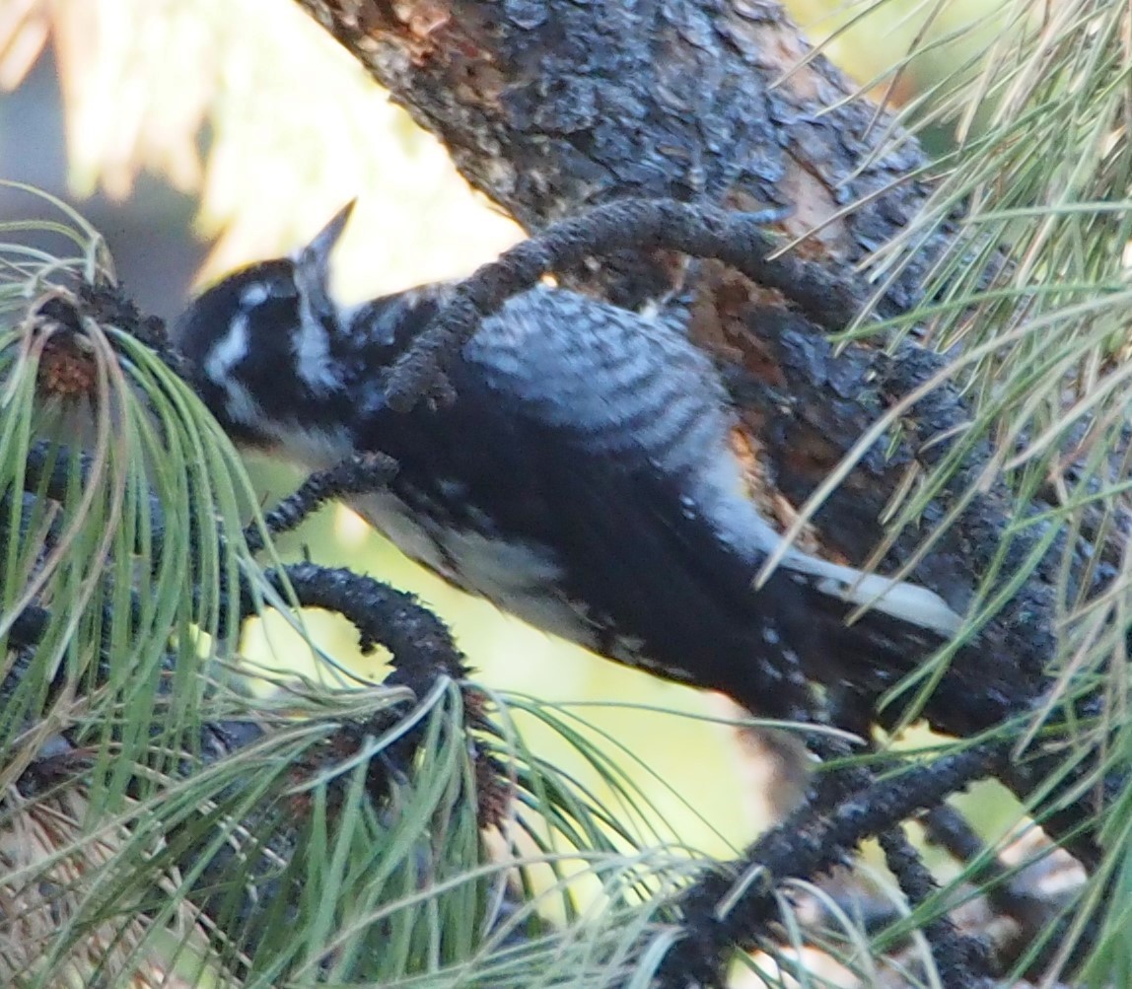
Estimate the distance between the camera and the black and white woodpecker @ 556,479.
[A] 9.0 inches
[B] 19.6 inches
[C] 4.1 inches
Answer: B
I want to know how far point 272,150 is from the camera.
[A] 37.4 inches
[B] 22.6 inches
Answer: B
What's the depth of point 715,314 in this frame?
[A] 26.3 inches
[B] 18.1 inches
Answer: B
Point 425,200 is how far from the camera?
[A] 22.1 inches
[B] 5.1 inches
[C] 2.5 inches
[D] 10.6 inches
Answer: A
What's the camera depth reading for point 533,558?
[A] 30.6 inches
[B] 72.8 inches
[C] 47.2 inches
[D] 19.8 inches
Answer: D
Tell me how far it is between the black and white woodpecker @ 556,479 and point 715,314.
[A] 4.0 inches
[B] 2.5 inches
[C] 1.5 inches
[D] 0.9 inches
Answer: B
